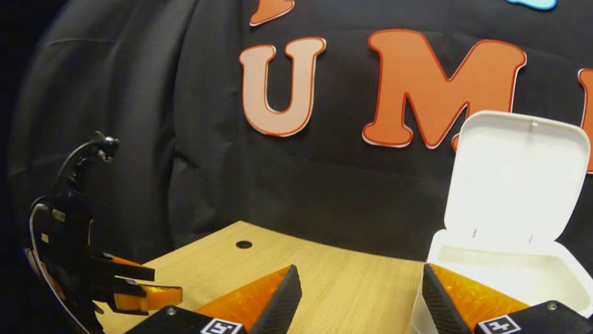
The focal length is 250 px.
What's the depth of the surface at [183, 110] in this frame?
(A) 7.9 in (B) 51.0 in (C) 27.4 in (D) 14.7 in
C
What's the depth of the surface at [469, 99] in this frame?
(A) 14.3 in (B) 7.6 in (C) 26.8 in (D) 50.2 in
A
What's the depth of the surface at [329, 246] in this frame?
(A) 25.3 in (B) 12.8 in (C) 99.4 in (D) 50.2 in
A
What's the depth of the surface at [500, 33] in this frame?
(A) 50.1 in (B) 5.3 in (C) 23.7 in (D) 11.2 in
D
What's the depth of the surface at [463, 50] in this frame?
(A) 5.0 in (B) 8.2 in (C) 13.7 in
C
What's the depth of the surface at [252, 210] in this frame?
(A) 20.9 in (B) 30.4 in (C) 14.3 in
B
